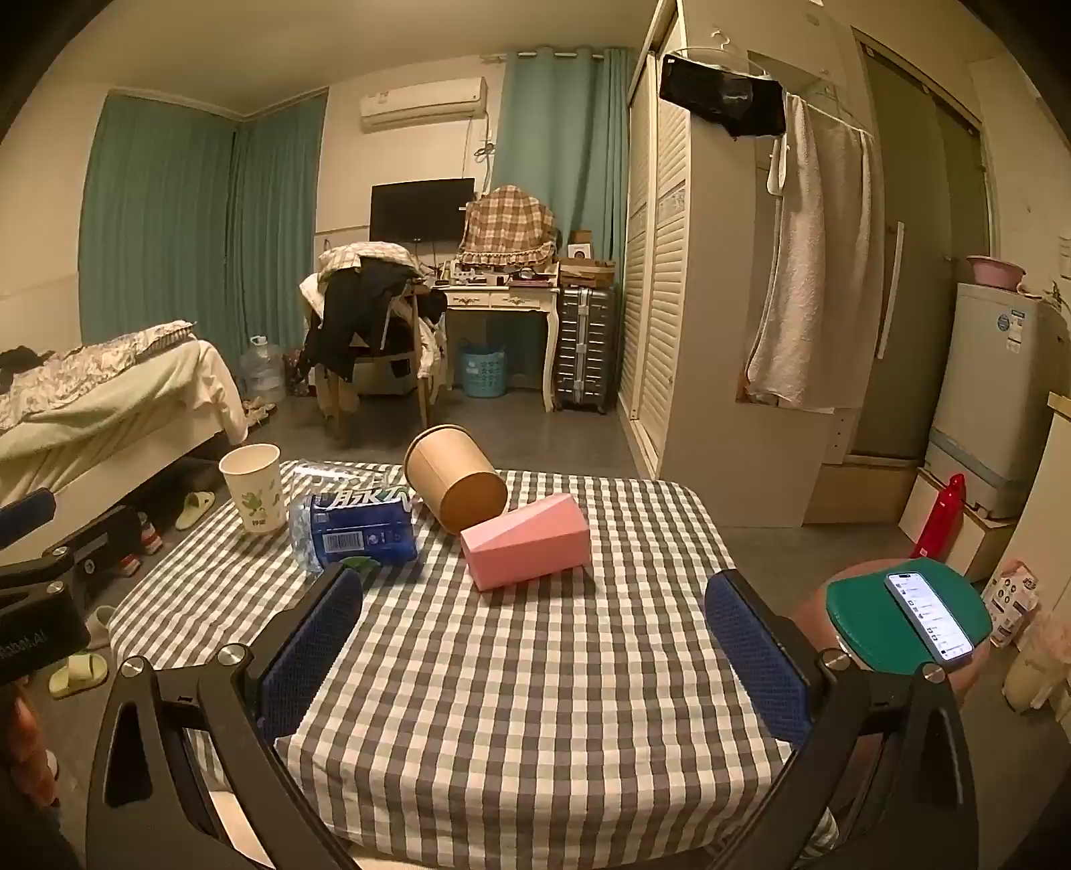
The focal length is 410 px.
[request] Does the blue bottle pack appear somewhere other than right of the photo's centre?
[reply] Yes
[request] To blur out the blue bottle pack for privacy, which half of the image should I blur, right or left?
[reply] Left
